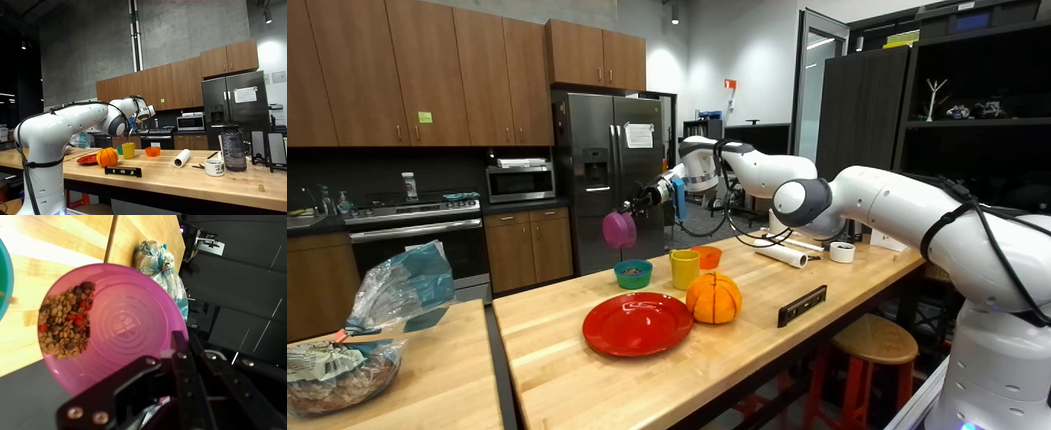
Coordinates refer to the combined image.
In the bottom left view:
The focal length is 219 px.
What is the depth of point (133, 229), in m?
0.628
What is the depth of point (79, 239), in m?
0.394
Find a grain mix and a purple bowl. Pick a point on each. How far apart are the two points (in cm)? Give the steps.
Grain mix: at (65, 325), depth ≈ 17.5 cm
Purple bowl: at (129, 304), depth ≈ 18.3 cm
Gap across the image ≈ 5.4 cm
Depth gap = 18.3 − 17.5 = 0.8 cm
Distance = √(gap across the image² + depth gap²) = √(5.4² + 0.8²) = 5.5 cm
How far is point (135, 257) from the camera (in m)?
0.686
